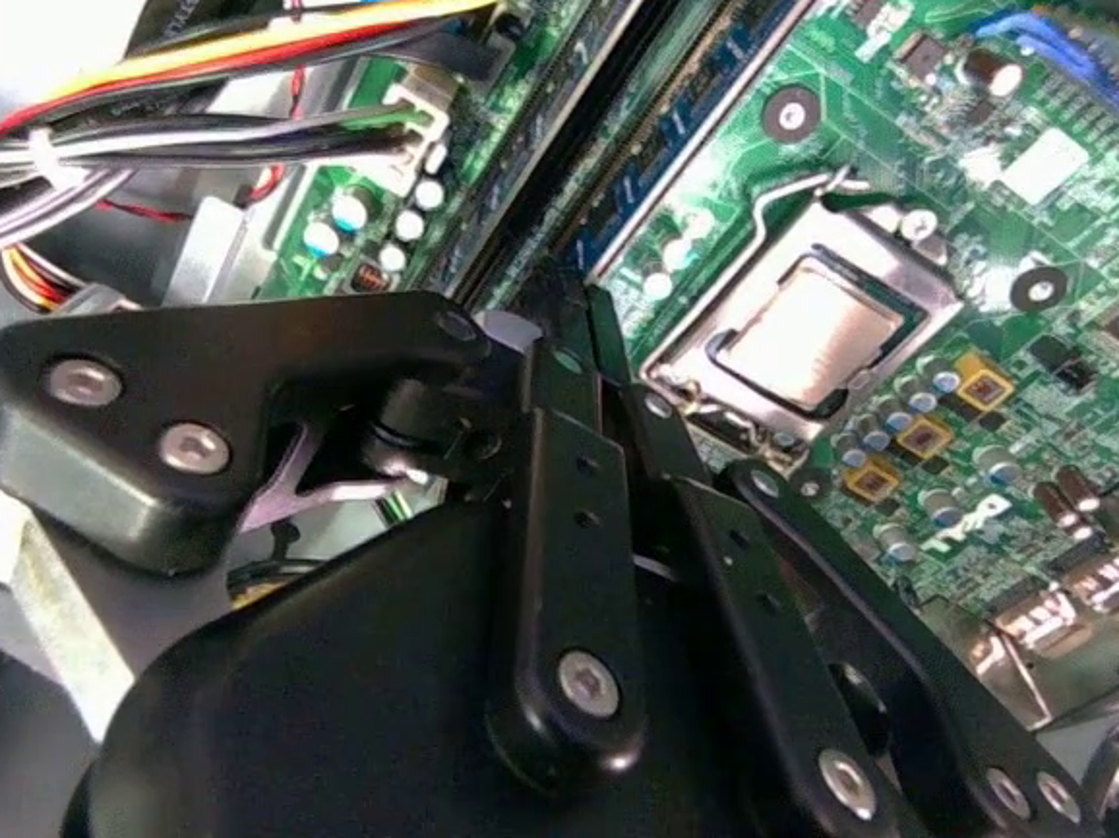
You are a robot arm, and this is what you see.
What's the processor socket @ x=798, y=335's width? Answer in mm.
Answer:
Maybe 55mm.
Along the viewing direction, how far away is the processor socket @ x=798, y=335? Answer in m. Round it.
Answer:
I'd estimate 0.18m.
